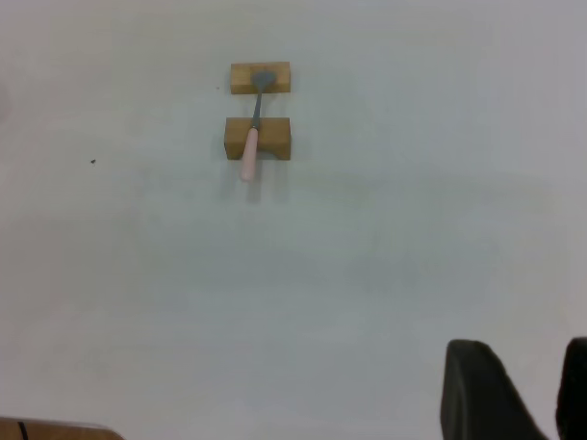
Okay, pixel [411, 327] versus pixel [482, 368]: which one's closer to the camera? Return JSON. Answer: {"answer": "pixel [482, 368]"}
Okay, pixel [486, 375] versus pixel [431, 299]: which one's closer to the camera? Return JSON. Answer: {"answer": "pixel [486, 375]"}
Okay, pixel [238, 194] versus pixel [375, 18]: which one's closer to the camera? Return JSON. Answer: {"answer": "pixel [238, 194]"}
What distance is pixel [184, 322] from the camera at? I need it in metres. Return JSON. Answer: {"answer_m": 0.483}
